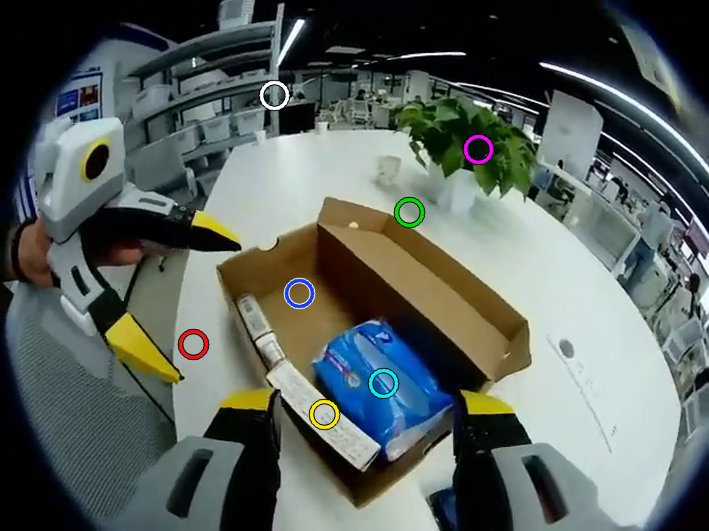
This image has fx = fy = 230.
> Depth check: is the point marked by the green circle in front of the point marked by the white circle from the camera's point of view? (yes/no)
Yes
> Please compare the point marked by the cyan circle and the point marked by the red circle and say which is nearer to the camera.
The point marked by the cyan circle
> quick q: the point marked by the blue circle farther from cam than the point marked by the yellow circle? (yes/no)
Yes
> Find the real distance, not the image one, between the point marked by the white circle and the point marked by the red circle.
About 202.7 cm
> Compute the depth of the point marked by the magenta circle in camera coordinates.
About 40.7 cm
